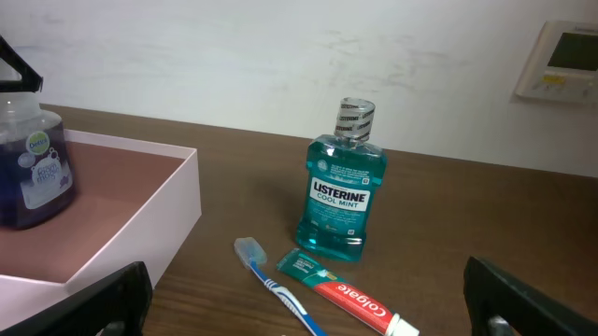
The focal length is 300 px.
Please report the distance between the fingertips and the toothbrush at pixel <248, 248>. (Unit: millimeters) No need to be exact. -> 245 mm
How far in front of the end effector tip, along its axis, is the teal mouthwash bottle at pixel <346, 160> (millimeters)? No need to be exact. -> 183 mm
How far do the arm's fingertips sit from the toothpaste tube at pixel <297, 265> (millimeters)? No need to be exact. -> 227 mm
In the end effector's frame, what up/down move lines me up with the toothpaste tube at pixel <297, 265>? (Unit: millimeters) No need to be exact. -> down 151 mm
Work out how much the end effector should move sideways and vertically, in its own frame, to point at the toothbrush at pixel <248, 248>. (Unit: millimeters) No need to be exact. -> left 54 mm, down 146 mm
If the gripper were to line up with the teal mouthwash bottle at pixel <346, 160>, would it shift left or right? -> right
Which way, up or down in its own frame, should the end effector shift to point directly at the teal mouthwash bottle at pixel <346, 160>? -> down
